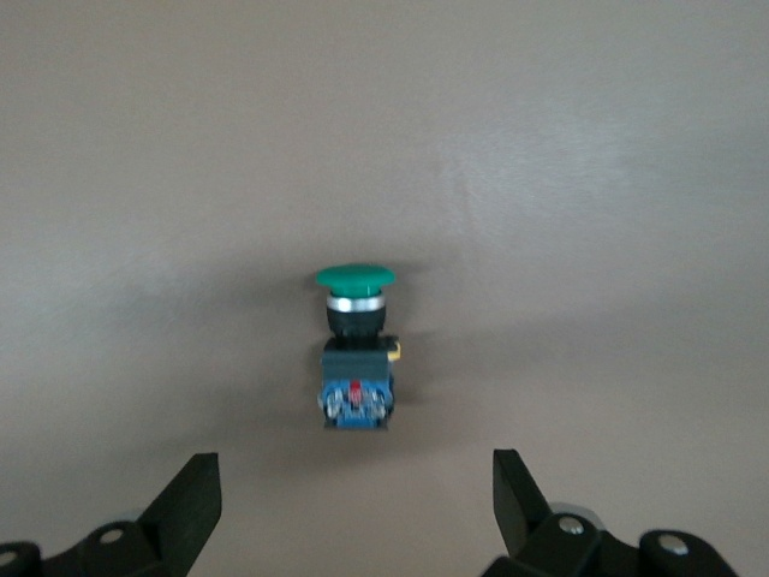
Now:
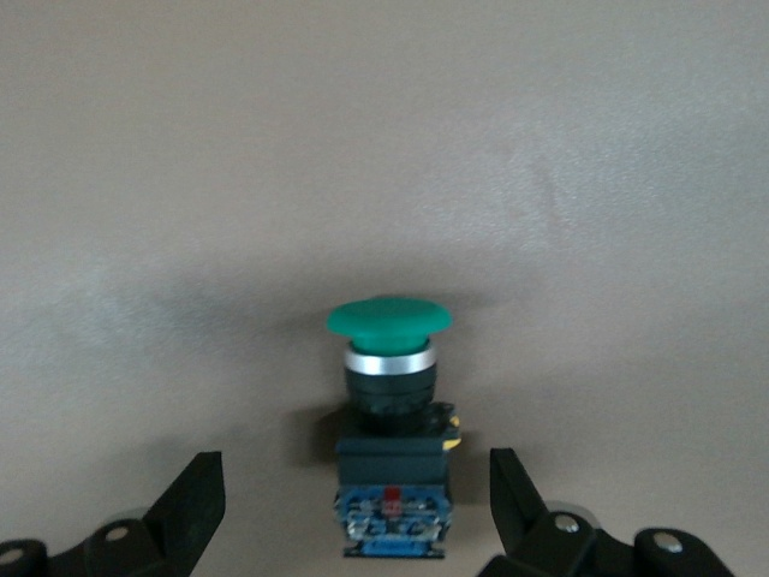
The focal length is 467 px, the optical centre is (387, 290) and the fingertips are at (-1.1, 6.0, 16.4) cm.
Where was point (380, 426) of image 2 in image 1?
[348, 343]
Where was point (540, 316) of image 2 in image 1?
[458, 278]
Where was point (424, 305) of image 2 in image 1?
[378, 269]
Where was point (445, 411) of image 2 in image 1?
[391, 339]
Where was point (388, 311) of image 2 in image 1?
[355, 272]
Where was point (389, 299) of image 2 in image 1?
[357, 265]
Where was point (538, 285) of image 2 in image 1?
[457, 258]
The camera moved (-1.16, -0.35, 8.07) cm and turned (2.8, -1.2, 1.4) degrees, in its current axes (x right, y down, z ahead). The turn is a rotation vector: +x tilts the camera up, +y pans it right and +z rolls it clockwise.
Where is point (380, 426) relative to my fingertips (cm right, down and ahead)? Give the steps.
Match in image 1: (348, 343)
Lens distortion: small
With the camera's turn undone = (348, 343) rotated by (-2.8, 1.2, -1.4) degrees = (359, 367)
Shift in y = 367 − 426 = -59 px
Pixels from centre = 367 − 290 = 77 px
Depth = (focal length × move down − pixels from centre × move ahead) / shift = (467 × (-0.35) − 77 × 8.07) / (-59) = (-163.45 − 621.39) / (-59) = -784.84 / (-59) = 13.3 cm
Right of the camera = (x − centre x) × depth / focal length = (380 − 387) × 13.3 / 467 = -0.2 cm
Down from the camera = (y − centre y) × depth / focal length = (426 − 290) × 13.3 / 467 = 3.9 cm
Offset = (right, down, depth) − fingertips = (-0.2, 3.9, 13.3) − (-1.1, 6.0, 16.4) = (0.9, -2.1, -3.1) cm
Is that point where the fingertips would close? no
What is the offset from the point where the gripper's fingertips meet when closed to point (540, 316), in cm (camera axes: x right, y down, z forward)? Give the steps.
Match in image 1: (458, 278)
Lens distortion: small
With the camera's turn undone = (458, 278) rotated by (-2.8, 1.2, -1.4) degrees = (468, 299)
Shift in x = 468 − 540 = -72 px
Pixels from centre = 468 − 387 = 81 px
Depth = (focal length × move right − pixels from centre × move ahead) / shift = (467 × (-1.16) − 81 × 8.07) / (-72) = (-541.72 − 653.67) / (-72) = -1195.39 / (-72) = 16.6 cm
Right of the camera = (x − centre x) × depth / focal length = (540 − 387) × 16.6 / 467 = 5.4 cm
Down from the camera = (y − centre y) × depth / focal length = (316 − 290) × 16.6 / 467 = 0.9 cm
Offset = (right, down, depth) − fingertips = (5.4, 0.9, 16.6) − (-1.1, 6.0, 16.4) = (6.5, -5.1, 0.2) cm
Is that point where the fingertips would close? no
